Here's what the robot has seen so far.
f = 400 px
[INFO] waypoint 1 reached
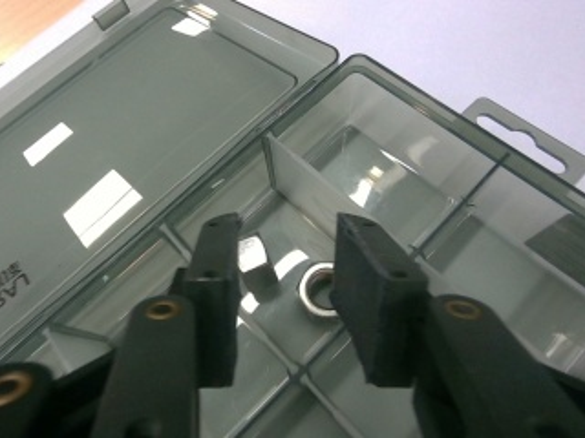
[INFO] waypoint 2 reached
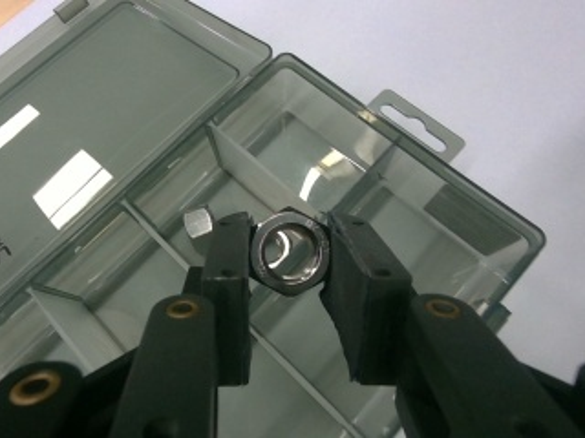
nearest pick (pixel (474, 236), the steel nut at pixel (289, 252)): the steel nut at pixel (289, 252)
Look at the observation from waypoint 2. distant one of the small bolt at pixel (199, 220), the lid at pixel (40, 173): the lid
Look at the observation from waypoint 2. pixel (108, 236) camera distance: 7 inches
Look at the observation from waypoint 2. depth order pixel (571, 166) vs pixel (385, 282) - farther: pixel (571, 166)
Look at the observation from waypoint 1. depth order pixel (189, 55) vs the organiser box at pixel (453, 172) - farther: pixel (189, 55)
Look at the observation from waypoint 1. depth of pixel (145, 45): 8 inches
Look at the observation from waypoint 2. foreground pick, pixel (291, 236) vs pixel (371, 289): pixel (371, 289)
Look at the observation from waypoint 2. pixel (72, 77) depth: 8 inches
